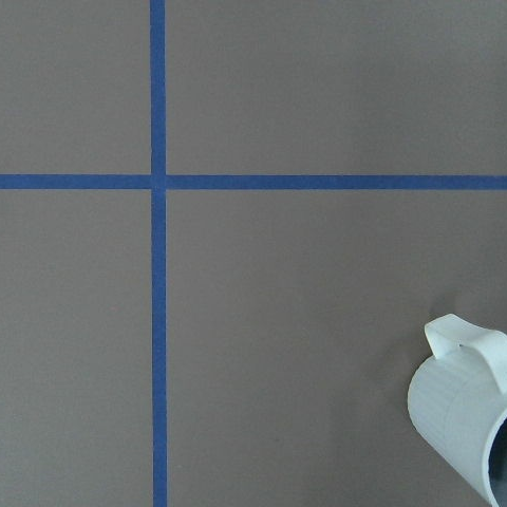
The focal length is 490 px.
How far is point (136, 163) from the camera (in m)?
0.335
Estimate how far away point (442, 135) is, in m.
0.337
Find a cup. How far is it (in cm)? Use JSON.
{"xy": [471, 406], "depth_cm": 27.5}
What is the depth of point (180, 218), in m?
0.339
